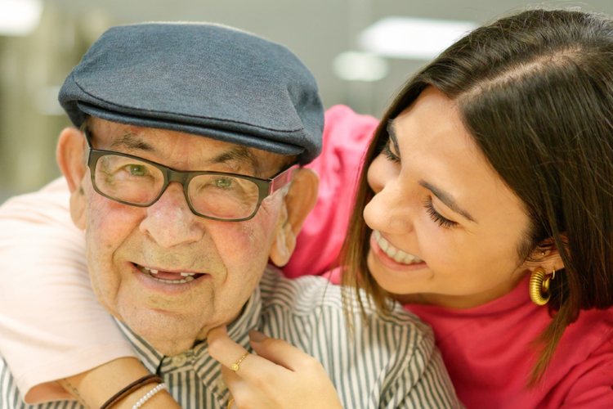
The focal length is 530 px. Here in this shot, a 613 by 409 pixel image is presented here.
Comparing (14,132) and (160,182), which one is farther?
(14,132)

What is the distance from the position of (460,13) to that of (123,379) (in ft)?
8.21

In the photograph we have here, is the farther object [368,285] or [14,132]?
[14,132]

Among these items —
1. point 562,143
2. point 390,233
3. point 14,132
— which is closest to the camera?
point 562,143

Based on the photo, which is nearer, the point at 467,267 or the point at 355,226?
the point at 467,267

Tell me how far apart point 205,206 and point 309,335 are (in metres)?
0.54

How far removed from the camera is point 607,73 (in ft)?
3.56

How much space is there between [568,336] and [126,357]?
1.14 metres

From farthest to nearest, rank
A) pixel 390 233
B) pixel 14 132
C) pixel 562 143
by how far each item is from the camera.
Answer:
1. pixel 14 132
2. pixel 390 233
3. pixel 562 143

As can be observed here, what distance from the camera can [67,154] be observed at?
1.32 metres

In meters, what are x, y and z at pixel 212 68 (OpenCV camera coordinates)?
(-0.19, -0.28, 1.07)

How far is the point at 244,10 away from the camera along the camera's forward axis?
11.2 feet

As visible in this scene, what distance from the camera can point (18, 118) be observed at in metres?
3.73

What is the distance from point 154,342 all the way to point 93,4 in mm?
3088

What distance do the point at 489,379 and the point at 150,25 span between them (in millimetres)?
1293

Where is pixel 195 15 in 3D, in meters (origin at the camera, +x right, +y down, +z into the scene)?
(-0.74, -1.26, 3.50)

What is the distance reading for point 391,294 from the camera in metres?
1.58

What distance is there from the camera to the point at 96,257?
1.13 meters

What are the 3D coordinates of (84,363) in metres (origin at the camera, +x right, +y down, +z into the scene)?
(-0.50, 0.36, 1.19)

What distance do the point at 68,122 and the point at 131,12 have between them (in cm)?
86

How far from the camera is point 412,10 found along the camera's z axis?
3143mm

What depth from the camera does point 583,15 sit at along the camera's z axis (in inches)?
48.0

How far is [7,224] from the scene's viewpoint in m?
1.52
